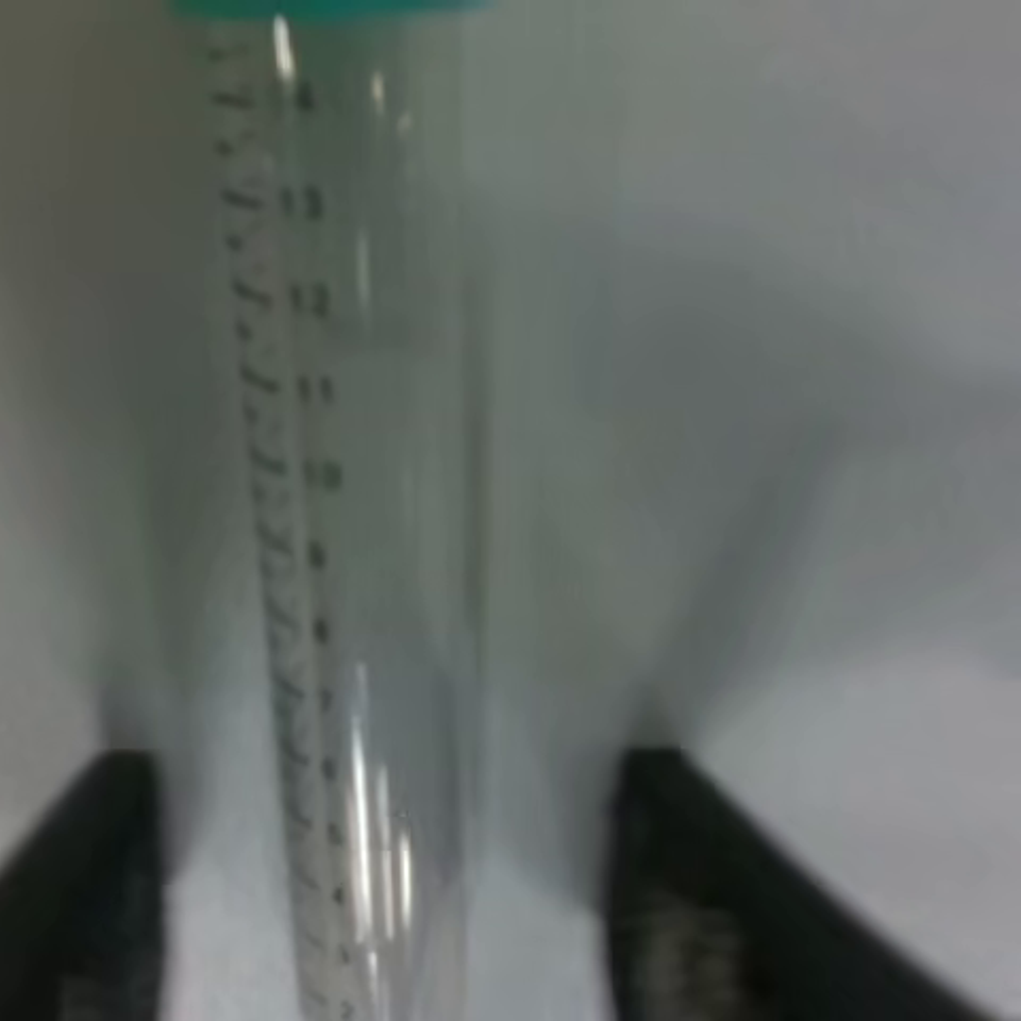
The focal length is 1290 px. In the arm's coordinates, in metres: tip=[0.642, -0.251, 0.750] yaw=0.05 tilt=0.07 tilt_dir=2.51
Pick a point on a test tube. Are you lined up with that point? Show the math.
Test tube: at (341, 532)
Where the gripper would land: (371, 821)
Error right in the picture ~ -0.003 m
Error up in the picture ~ 0.030 m
Picture right, in the arm's axes = (cos(yaw), sin(yaw)) = (cos(0.05), sin(0.05)) = (0.999, 0.050)
Picture up, in the arm's axes = (-sin(yaw), cos(yaw)) = (-0.050, 0.999)
Move = error right * picture right + error up * picture up = -0.003 * (0.999, 0.050) + 0.030 * (-0.050, 0.999) = (-0.004, 0.030) m
Target = tip + move = (0.642, -0.251) + (-0.004, 0.030) = (0.638, -0.221) m
Length of the move = sqrt((-0.004)**2 + 0.030**2) = 0.030 m
Lined up (within 0.02 m)? 0.030 >= 0.02, so no
